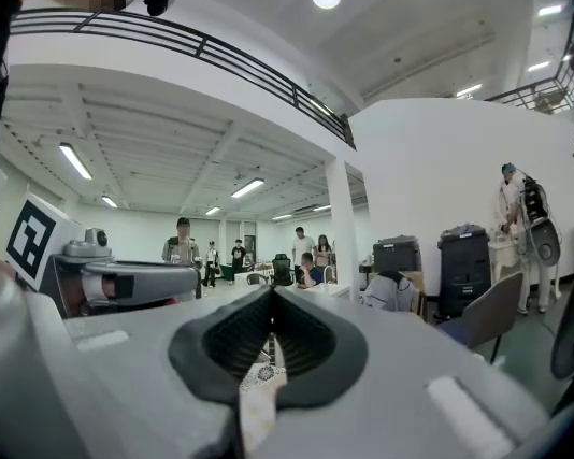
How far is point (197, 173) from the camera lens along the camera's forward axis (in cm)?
274.7

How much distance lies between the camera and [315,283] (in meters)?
2.360

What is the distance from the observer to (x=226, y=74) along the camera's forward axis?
3.508ft

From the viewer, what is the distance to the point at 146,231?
431.3 centimetres

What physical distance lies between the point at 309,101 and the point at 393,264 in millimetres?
2864

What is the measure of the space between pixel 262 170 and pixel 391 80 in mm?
5573

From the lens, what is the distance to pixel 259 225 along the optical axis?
223.72 inches

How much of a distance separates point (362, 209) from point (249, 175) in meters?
4.060

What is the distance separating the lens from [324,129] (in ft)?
6.878

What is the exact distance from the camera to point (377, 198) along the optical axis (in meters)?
2.629

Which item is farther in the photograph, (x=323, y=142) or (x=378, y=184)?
(x=378, y=184)

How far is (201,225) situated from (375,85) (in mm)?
7882

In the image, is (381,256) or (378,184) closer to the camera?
(381,256)

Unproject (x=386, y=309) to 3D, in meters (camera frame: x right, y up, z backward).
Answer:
(0.912, -0.744, -1.337)

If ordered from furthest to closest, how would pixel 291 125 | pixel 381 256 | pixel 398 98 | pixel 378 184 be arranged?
pixel 398 98 > pixel 378 184 > pixel 381 256 > pixel 291 125

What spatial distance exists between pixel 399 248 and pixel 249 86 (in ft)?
8.153

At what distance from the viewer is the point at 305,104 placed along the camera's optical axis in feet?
7.274

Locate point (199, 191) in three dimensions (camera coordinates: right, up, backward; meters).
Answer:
(-2.283, 0.945, -3.740)

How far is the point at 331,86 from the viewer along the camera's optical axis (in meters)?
3.306

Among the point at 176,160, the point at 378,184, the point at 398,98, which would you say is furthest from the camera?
the point at 398,98

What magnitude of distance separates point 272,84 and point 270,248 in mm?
4952

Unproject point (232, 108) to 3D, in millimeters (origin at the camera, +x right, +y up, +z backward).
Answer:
(-477, 1095, -1153)

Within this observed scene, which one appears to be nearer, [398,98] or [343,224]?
[343,224]
